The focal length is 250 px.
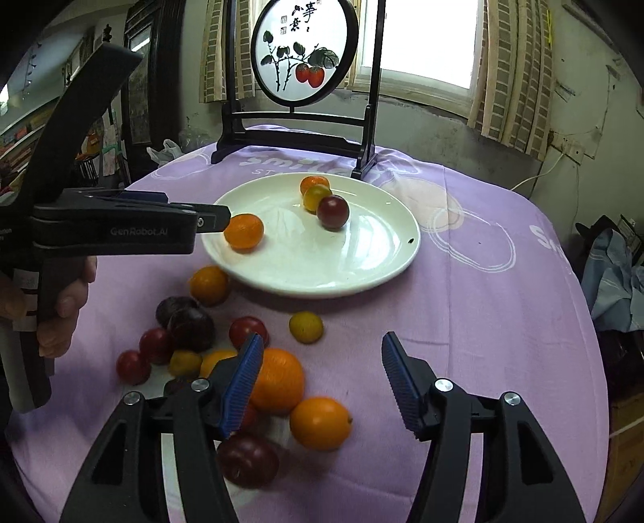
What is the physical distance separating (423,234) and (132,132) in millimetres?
1971

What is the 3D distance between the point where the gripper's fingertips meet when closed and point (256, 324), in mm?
76

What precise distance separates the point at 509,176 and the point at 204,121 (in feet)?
5.520

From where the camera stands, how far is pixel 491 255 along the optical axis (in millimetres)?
286

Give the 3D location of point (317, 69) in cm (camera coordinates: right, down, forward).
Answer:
(-1.0, -37.3, 33.9)

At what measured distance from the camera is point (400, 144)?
94.3cm

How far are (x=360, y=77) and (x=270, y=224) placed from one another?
971 mm

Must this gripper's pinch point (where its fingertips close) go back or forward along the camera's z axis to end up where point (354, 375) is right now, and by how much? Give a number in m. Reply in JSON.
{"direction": "forward", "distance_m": 0.054}

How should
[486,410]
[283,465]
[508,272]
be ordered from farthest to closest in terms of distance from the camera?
[508,272]
[283,465]
[486,410]

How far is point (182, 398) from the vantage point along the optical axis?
2.57 inches

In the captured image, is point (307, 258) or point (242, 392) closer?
point (242, 392)

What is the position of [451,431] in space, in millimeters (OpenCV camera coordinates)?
(37, 45, 53)

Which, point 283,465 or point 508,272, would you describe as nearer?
point 283,465

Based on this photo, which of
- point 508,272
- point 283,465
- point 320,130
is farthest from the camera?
point 320,130

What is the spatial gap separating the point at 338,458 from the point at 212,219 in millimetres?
179

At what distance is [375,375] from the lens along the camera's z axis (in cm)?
18.3

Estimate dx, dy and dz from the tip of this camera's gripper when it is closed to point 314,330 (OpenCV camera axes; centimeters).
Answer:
(-0.8, 0.9, 6.5)

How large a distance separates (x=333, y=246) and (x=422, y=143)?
91.4 cm

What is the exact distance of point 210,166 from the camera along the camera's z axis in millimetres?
482

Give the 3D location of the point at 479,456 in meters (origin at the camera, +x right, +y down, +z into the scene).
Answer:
(0.121, 0.140, 0.123)

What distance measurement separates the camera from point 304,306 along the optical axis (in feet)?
0.750

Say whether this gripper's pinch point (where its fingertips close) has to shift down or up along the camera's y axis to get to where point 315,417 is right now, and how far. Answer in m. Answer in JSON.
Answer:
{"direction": "down", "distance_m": 0.049}

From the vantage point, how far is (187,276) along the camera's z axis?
24.7cm

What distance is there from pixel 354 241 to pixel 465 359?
181 mm

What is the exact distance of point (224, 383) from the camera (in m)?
0.079

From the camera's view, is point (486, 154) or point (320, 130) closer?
point (486, 154)

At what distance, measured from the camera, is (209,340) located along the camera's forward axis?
181 millimetres
